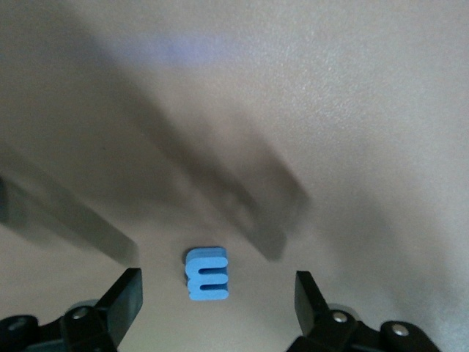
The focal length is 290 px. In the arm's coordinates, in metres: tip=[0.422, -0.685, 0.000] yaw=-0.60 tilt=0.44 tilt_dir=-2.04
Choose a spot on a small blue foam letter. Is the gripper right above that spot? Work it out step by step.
Small blue foam letter: at (206, 263)
Where the gripper would land: (218, 282)
Gap right in the image: about -0.006 m
Gap up in the image: about 0.016 m
Image right, in the arm's axes = (cos(yaw), sin(yaw)) = (cos(-0.60), sin(-0.60)) = (0.825, -0.565)
Image up, in the arm's axes = (-sin(yaw), cos(yaw)) = (0.565, 0.825)
Move = gap right * image right + gap up * image up = -0.006 * (0.825, -0.565) + 0.016 * (0.565, 0.825) = (0.004, 0.017) m
Goal = tip + move = (0.422, -0.685) + (0.004, 0.017) = (0.426, -0.668) m
Length of the move = sqrt(0.004^2 + 0.017^2) = 0.017 m
Lined up (within 0.02 m)? 0.017 < 0.02, so yes
